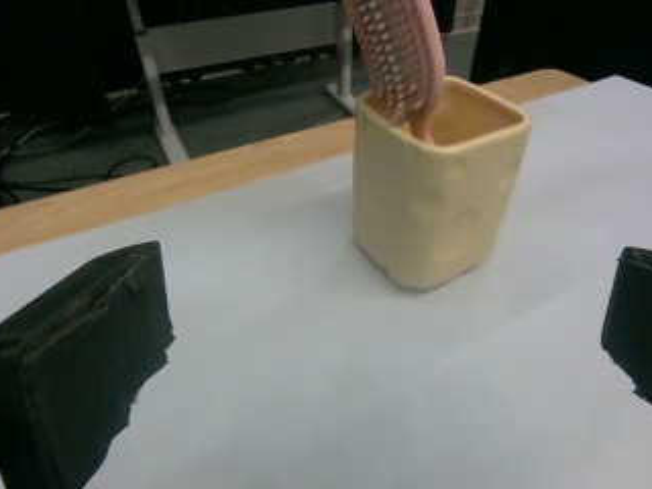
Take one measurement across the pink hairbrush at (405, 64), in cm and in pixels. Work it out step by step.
Actual span ~ 3.8 cm
Edges: (370, 77), (443, 52)
Span in the image = sqrt((443 - 370)**2 + (77 - 52)**2) = 77 px
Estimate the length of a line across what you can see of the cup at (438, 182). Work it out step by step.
Actual span ~ 9.8 cm
Edges: (353, 178), (511, 187)
Span in the image = sqrt((511 - 353)**2 + (187 - 178)**2) = 158 px
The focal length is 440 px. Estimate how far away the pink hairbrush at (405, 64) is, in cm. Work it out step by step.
Distance = focal length * actual span / span in the image = 440 * 3.8 / 77 = 21.7 cm
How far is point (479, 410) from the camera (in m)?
0.237
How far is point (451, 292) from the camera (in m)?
0.299
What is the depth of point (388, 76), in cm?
22.1
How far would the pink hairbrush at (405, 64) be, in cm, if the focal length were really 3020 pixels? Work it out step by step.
Distance = focal length * actual span / span in the image = 3020 * 3.8 / 77 = 149.0 cm
